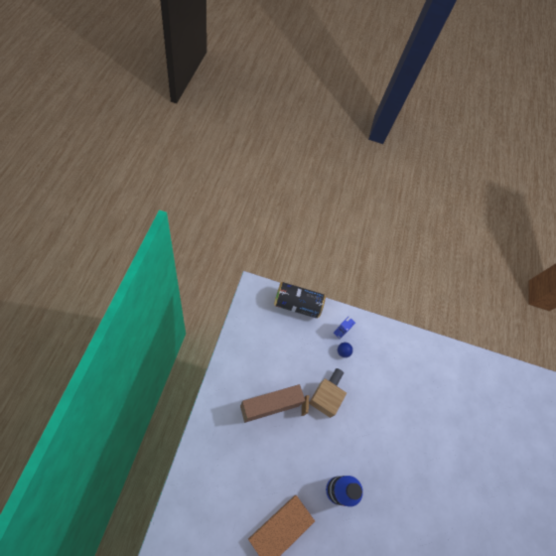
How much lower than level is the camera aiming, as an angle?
63°
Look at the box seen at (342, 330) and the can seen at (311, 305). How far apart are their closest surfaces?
5.2 cm
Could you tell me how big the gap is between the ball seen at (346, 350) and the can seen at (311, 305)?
8.5 cm
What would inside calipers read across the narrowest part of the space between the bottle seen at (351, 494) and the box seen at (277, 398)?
17.0 cm
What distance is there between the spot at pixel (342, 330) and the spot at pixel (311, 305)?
9.9 cm
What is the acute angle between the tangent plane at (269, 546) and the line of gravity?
90°
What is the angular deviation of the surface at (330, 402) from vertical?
90°
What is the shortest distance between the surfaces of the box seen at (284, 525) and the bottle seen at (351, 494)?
5.4 cm
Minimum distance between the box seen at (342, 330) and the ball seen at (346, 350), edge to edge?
1.4 cm
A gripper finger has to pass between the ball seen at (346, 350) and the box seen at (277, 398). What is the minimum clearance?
14.5 cm
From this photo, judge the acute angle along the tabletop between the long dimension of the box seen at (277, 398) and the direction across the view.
17°
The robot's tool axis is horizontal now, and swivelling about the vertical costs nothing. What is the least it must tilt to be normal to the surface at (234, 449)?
90°
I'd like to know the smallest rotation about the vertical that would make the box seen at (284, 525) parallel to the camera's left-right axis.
39°
